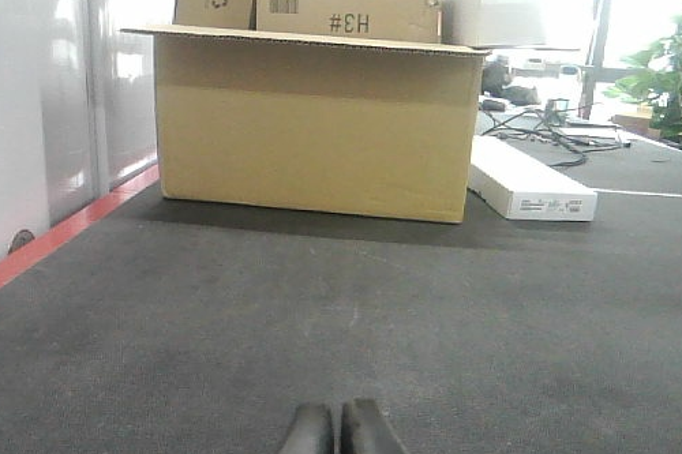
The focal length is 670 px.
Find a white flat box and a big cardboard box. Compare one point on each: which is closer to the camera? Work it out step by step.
White flat box: pixel (531, 187), depth ~ 103.7 cm
Big cardboard box: pixel (313, 117), depth ~ 93.9 cm
Comparison: 93.9 < 103.7
Closer to the camera: big cardboard box
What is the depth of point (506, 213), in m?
1.030
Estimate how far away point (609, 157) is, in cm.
169.7
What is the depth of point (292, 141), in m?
0.953
